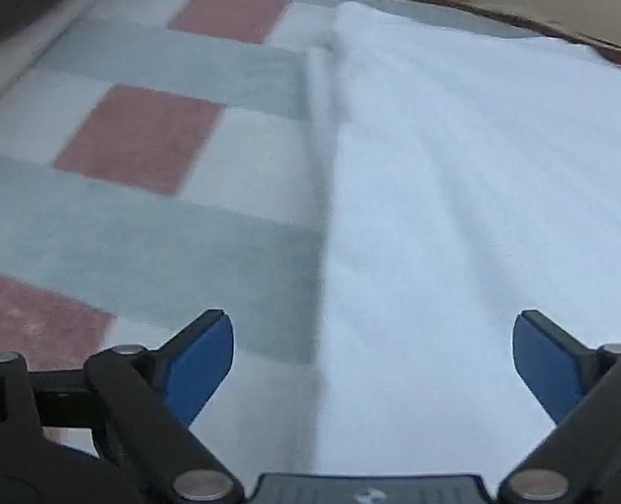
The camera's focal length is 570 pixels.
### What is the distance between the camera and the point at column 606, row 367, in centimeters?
It's 10 cm away.

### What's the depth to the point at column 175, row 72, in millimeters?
That's 314 mm.

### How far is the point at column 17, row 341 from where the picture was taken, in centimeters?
The camera is 20 cm from the point at column 17, row 341.

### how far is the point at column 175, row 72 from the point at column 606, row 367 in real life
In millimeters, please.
Best guess: 286 mm.

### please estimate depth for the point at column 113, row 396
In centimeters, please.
Looks like 9 cm.

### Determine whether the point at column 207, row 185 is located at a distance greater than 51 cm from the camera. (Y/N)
N

